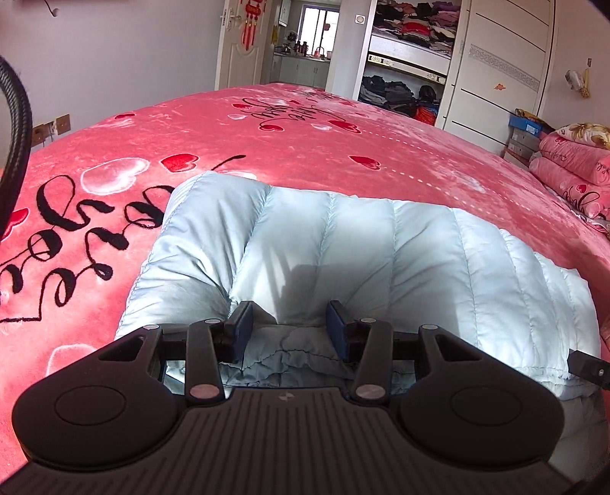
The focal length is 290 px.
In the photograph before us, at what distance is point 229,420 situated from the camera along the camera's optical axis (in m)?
0.05

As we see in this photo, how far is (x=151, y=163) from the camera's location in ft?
1.01

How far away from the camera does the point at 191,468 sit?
37 millimetres

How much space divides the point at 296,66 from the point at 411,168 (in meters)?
5.08

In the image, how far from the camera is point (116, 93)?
46.91 inches

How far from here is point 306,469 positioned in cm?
3.9

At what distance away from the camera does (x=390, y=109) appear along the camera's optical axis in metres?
2.08

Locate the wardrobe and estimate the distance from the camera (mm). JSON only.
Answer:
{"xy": [404, 56], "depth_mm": 1781}

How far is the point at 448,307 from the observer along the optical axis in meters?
0.13

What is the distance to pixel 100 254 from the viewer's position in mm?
181

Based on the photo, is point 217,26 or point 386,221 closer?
point 386,221

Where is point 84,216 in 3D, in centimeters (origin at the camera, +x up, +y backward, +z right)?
(2.0, -21.2, -18.3)

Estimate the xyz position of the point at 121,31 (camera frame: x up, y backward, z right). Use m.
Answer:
(1.068, -0.997, -0.856)

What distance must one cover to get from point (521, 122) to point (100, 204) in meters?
2.39

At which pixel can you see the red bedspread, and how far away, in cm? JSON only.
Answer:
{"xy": [266, 152], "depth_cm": 37.6}

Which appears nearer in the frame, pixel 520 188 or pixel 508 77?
pixel 520 188

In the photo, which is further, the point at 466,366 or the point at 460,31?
the point at 460,31

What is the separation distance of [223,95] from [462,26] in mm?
2057

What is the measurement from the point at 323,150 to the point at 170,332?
1.245 feet
